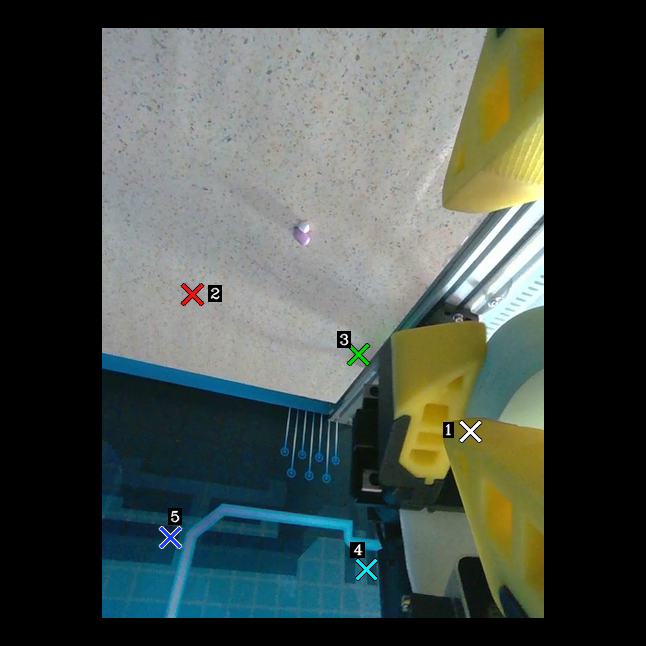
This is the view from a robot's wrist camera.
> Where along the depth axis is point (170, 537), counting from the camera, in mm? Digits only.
580
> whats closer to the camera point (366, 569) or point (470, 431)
point (470, 431)
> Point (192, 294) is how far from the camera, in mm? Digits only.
514
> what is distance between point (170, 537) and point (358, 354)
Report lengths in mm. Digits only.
427
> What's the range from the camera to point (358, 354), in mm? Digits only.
605
